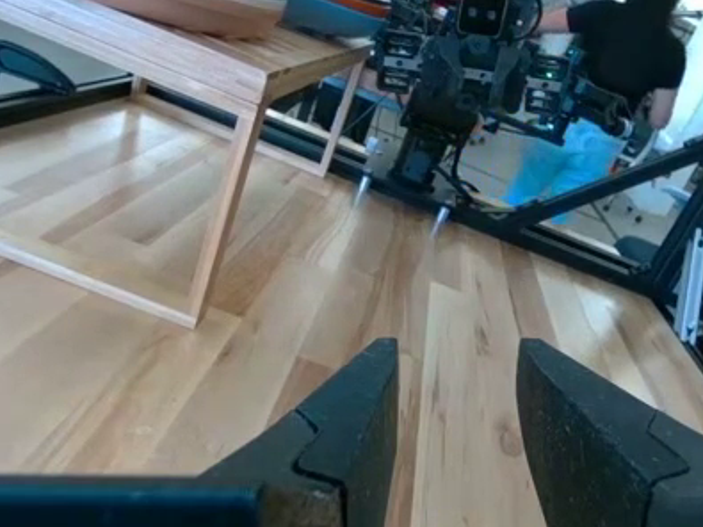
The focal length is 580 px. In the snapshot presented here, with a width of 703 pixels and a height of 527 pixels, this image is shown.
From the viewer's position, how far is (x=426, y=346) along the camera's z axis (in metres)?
0.447

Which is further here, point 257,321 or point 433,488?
point 257,321

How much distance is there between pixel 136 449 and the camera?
283 mm

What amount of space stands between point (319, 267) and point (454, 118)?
304mm

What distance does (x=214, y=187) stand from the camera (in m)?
0.584

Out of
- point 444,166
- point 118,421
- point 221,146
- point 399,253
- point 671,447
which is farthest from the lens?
point 444,166

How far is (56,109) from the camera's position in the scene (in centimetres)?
62.0

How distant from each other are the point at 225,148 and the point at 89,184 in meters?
0.213

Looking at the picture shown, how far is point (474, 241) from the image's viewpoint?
70.5 cm

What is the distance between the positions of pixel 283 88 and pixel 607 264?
58.2cm

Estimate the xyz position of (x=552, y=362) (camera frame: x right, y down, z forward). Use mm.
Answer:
(33, 16, 91)

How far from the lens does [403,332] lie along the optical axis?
1.495ft

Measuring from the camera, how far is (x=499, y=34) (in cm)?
54.5

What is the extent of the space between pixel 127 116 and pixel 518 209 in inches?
19.31

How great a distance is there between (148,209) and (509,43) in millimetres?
369

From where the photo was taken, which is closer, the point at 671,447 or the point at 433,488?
the point at 671,447

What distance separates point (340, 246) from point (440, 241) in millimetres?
156

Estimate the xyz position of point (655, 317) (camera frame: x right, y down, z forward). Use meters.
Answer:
(0.384, 0.069, 0.689)

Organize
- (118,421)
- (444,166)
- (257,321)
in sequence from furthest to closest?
(444,166)
(257,321)
(118,421)

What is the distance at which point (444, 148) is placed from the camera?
0.723m

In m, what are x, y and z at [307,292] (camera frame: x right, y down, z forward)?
(-0.034, 0.023, 0.462)

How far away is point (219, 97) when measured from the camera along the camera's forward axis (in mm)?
314

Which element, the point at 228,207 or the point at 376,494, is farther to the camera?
the point at 228,207
